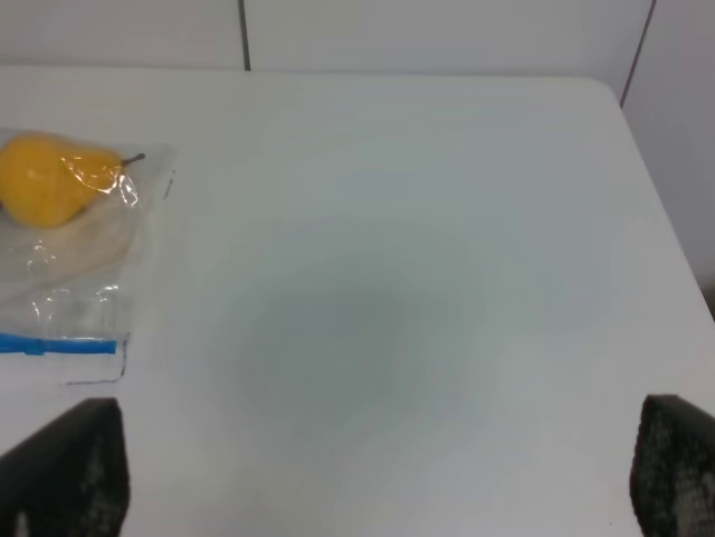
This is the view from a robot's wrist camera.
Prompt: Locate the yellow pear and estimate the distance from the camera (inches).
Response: (44,179), 20.0 inches

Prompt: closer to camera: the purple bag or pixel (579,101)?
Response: I don't see a purple bag.

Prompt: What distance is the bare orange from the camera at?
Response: I don't see any bare orange in this image.

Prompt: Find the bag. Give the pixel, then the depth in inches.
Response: (78,245), 20.9 inches

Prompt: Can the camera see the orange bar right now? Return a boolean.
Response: false

